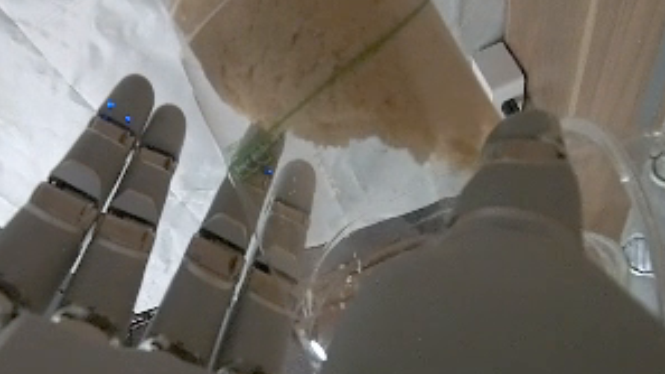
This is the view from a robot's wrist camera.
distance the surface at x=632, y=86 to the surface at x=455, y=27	26.6 cm
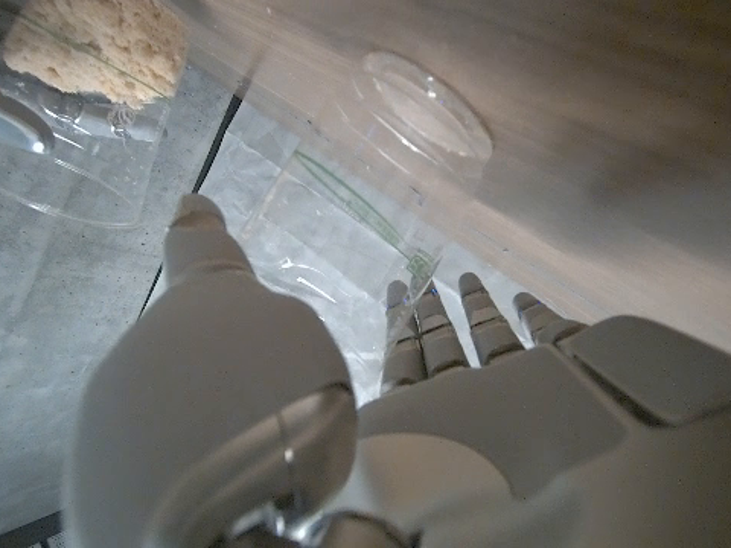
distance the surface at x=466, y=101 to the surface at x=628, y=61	5.6 cm
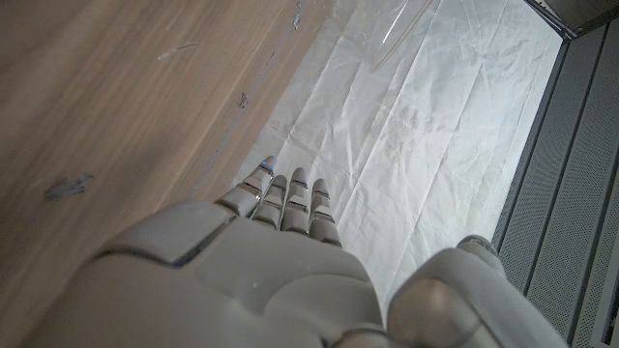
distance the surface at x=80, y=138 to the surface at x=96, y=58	4.1 cm
